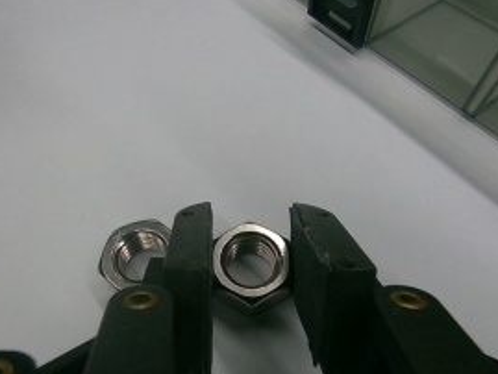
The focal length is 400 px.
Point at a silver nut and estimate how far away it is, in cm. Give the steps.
Location: (141, 237)
Edge pixels: (109, 280), (155, 220)
Span in the image = sqrt((155 - 109)^2 + (280 - 220)^2) = 76 px
Real span ≈ 1.8 cm
Depth = focal length * real span / span in the image = 400 * 1.8 / 76 = 9.5 cm
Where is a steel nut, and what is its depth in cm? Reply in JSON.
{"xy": [254, 274], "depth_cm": 10.2}
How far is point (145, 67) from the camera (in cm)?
15.8
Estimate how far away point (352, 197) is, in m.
0.124
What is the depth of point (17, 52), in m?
0.168
